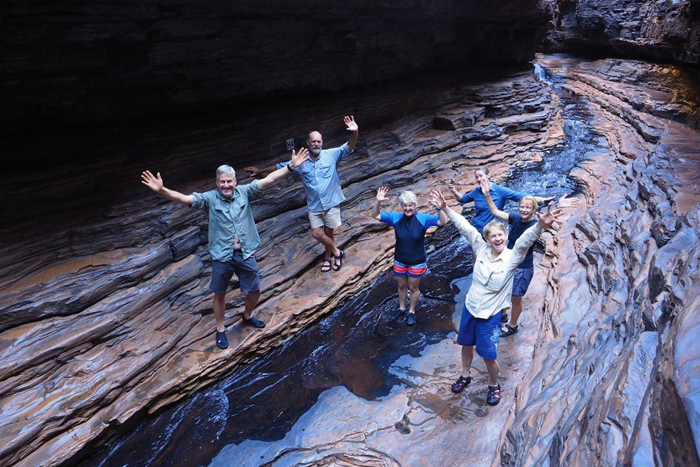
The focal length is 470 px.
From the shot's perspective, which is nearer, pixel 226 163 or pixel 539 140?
pixel 226 163

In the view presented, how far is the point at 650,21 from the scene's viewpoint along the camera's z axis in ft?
51.7

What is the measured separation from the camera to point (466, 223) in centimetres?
432

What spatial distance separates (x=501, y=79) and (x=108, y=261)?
38.5 ft

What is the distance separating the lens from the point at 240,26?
6258 mm

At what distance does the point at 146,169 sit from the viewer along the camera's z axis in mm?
6285

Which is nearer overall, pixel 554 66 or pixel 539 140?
pixel 539 140

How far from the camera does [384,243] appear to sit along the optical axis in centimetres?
743

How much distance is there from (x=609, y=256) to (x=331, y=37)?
541 cm

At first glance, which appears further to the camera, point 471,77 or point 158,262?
point 471,77

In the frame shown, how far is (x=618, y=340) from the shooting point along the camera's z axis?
142 inches

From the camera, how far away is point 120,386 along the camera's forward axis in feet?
15.5

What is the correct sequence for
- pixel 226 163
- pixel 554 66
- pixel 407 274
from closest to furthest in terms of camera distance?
1. pixel 407 274
2. pixel 226 163
3. pixel 554 66

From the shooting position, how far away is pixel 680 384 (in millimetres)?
2031

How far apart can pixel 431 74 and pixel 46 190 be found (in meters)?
9.38

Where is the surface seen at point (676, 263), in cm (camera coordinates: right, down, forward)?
(270, 25, 389)

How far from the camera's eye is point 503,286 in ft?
13.0

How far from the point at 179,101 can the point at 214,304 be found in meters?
3.02

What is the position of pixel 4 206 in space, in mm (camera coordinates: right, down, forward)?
(-3800, -294, 5164)

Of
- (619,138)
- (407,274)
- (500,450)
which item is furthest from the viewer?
(619,138)

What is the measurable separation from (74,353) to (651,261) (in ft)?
19.0

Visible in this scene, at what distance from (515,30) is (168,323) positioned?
1296cm

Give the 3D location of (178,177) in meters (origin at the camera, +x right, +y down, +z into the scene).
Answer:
(-2.42, -0.79, 6.63)
